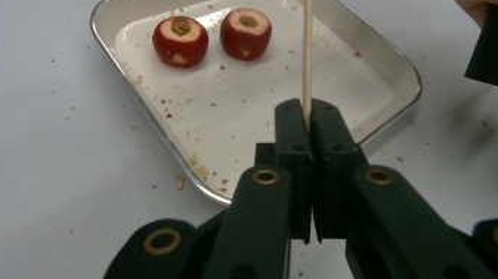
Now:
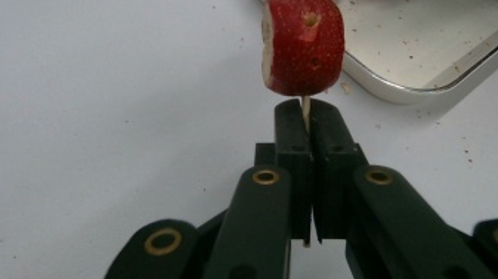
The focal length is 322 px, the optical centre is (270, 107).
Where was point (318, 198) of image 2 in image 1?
on the gripper
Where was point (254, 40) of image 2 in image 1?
[88, 109]
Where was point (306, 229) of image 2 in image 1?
on the gripper
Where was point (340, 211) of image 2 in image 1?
on the gripper
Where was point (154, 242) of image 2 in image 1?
on the gripper
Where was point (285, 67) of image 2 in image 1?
moved
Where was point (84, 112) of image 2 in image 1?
out of view
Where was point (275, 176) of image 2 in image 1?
on the gripper
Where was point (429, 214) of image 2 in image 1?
on the gripper
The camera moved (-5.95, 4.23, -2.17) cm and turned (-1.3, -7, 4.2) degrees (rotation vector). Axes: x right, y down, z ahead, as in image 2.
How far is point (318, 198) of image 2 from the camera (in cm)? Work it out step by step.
Same point in image 1: it moves with the camera, so can't triangulate
Depth by eye ≈ 7.7 cm
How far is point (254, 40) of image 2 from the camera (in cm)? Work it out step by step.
Same point in image 1: (88, 109)
Lens distortion: small
With the camera's turn undone = (88, 109) rotated by (1.3, 7, -4.2) degrees = (137, 113)
Shift in x = 137 − 254 = -117 px
Pixels from centre = 137 − 270 = -133 px
Depth = (focal length × move right − pixels from centre × move ahead) / shift = (322 × (-5.95) − (-133) × (-2.17)) / (-117) = (-1915.9 − 288.61) / (-117) = -2204.51 / (-117) = 18.8 cm
